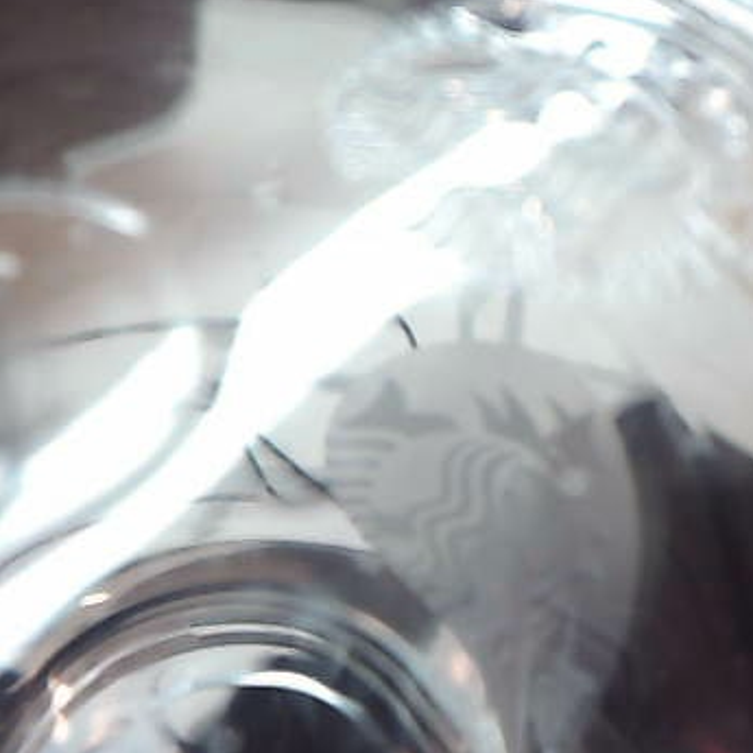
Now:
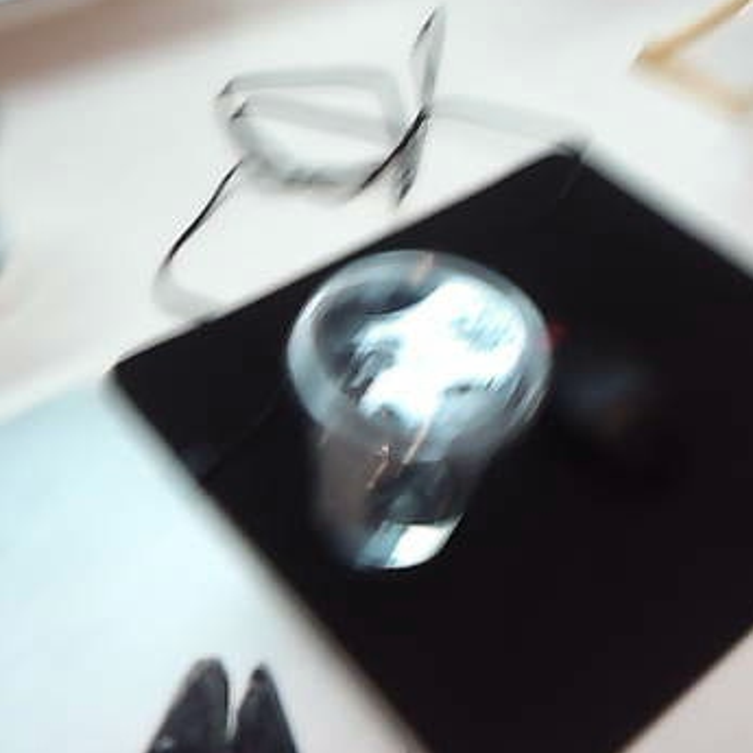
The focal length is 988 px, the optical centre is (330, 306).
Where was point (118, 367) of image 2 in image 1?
out of view
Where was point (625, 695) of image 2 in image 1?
out of view
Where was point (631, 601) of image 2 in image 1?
out of view
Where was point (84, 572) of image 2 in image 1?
out of view
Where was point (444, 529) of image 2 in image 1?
out of view
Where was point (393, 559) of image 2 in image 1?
out of view
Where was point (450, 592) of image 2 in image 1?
out of view
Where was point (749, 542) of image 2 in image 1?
out of view
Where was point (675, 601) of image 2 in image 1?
out of view
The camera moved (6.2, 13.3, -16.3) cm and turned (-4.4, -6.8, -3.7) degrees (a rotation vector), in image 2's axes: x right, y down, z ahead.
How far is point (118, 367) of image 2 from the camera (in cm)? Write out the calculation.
Match in image 1: out of view, so can't triangulate
Depth by eye ≈ 50.2 cm
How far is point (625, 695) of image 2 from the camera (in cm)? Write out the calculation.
Match in image 1: out of view, so can't triangulate
Depth by eye ≈ 41.3 cm
